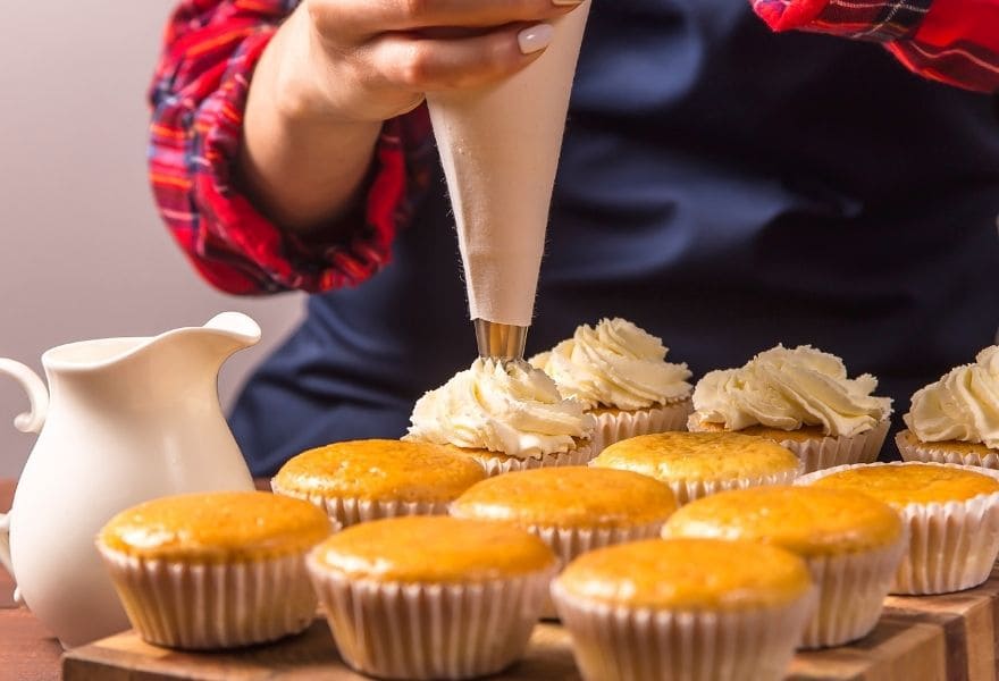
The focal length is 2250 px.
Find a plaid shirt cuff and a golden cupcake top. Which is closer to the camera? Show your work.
Plaid shirt cuff: pixel (232, 212), depth ~ 98.4 cm
Golden cupcake top: pixel (688, 576), depth ~ 59.2 cm
Depths: 59.2 < 98.4
Closer to the camera: golden cupcake top
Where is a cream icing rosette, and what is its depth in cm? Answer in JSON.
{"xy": [797, 406], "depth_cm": 84.7}
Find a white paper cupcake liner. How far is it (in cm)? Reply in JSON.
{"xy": [212, 600], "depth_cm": 64.5}
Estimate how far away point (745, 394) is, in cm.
84.2
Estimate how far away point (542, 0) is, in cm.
70.5
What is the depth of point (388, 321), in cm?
108.2
